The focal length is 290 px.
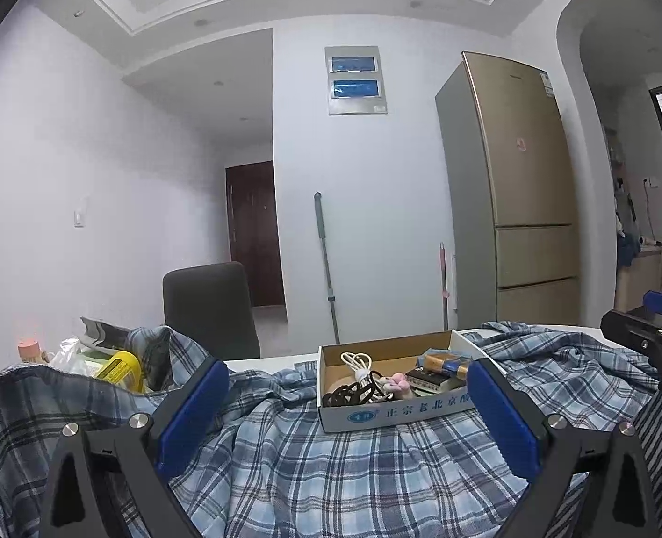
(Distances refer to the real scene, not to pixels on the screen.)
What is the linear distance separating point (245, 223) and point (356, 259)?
9.993 ft

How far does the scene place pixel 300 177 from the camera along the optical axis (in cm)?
148.8

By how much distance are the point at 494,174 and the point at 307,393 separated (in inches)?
42.09

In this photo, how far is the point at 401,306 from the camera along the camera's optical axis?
154.4 centimetres

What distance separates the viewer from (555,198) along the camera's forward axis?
38.23 inches

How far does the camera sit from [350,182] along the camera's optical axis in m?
1.488

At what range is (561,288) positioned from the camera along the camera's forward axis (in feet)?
3.348

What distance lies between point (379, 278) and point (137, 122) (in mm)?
2312

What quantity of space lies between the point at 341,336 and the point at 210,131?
122.45 inches

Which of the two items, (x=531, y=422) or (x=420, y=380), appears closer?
(x=531, y=422)

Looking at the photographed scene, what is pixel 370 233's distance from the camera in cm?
151.0

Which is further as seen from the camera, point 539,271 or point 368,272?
point 368,272

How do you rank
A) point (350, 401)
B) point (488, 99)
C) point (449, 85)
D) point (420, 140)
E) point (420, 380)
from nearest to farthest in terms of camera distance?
point (350, 401) < point (420, 380) < point (488, 99) < point (449, 85) < point (420, 140)

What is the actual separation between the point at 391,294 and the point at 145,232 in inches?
79.49

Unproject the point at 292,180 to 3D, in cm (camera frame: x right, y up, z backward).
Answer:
(-21.0, 47.4, -148.9)

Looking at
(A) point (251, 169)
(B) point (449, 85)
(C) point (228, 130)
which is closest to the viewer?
(B) point (449, 85)

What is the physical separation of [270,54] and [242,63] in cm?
24.6

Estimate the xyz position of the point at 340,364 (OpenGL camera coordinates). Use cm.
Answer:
(1.6, -16.5, -48.0)

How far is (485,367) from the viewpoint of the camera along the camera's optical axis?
0.296 ft

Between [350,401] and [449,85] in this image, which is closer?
[350,401]

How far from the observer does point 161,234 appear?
231.0 centimetres

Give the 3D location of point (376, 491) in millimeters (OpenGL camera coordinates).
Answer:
(37, -200, -200)

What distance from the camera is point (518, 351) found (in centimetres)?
39.4
